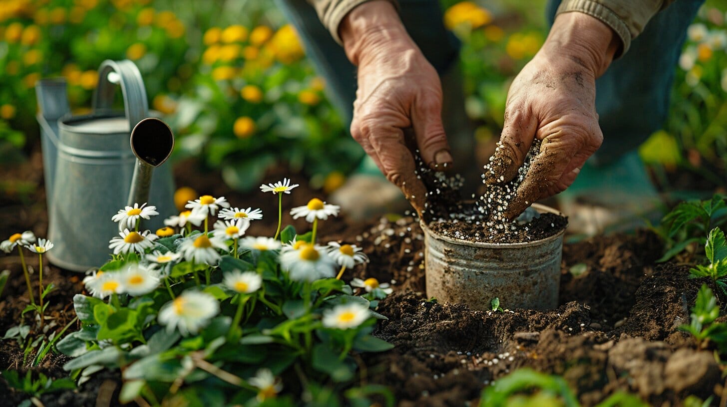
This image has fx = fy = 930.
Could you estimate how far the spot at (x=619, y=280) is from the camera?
45.1 inches.
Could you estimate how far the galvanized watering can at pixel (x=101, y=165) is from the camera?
46.4 inches.
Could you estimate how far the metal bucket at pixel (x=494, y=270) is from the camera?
40.5 inches.
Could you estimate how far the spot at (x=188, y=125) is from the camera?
63.0 inches.
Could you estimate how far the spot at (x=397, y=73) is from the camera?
43.0 inches.
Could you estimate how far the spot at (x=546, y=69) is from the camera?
39.7 inches.
